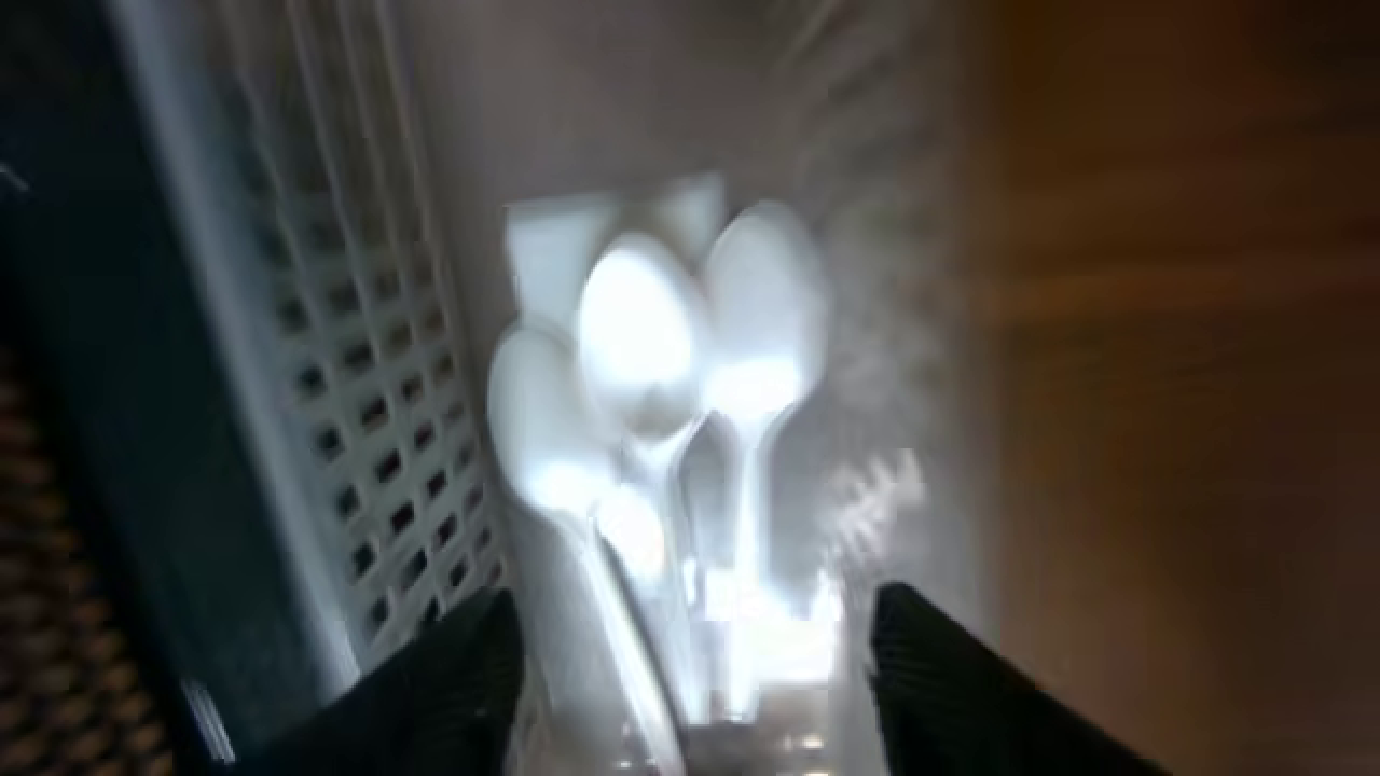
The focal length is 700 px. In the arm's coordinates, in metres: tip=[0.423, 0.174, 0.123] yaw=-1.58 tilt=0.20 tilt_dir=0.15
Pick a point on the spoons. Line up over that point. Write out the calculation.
Spoons: at (669, 367)
Where the gripper would land: (698, 412)
Offset right in the picture ≈ -0.009 m
Offset up in the picture ≈ 0.014 m
Picture right, in the arm's axes = (cos(yaw), sin(yaw)) = (cos(-1.58), sin(-1.58)) = (-0.009, -1.000)
Picture up, in the arm's axes = (-sin(yaw), cos(yaw)) = (1.000, -0.009)
Move = offset right * picture right + offset up * picture up = -0.009 * (-0.009, -1.000) + 0.014 * (1.000, -0.009) = (0.014, 0.009) m
Target = tip + move = (0.423, 0.174) + (0.014, 0.009) = (0.437, 0.183) m
Length of the move = sqrt(0.014^2 + 0.009^2) = 0.017 m
Lined up already (within 0.02 m)? 0.017 < 0.02, so yes
